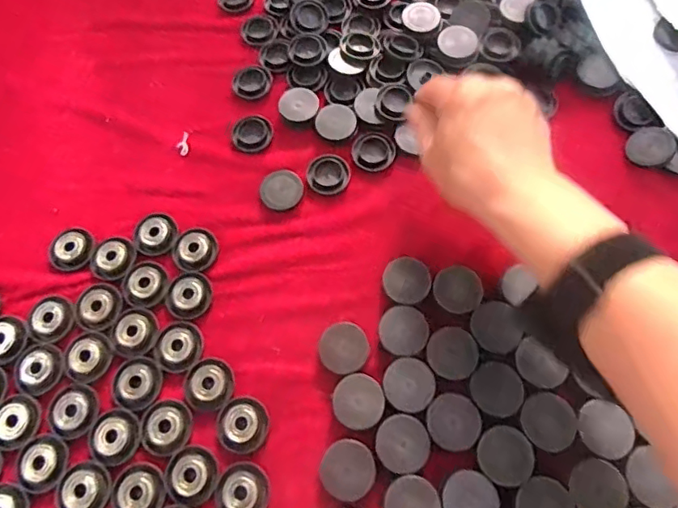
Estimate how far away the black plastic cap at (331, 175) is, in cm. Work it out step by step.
Opposite edges: (305, 175), (351, 175)
Real size ≈ 3.5 cm
Apparent size = 351 − 305 = 46 px
Focal length ≈ 560 px
Depth = focal length × real size ÷ apparent size = 560 × 3.5 ÷ 46 = 42.6 cm
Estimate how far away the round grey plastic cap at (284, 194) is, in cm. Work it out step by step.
Opposite edges: (258, 191), (304, 191)
Real size ≈ 3.5 cm
Apparent size = 304 − 258 = 46 px
Depth = focal length × real size ÷ apparent size = 560 × 3.5 ÷ 46 = 42.6 cm
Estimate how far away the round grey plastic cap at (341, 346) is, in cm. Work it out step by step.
Opposite edges: (344, 322), (344, 376)
Real size ≈ 3.6 cm
Apparent size = 376 − 322 = 54 px
Depth = focal length × real size ÷ apparent size = 560 × 3.6 ÷ 54 = 37.3 cm
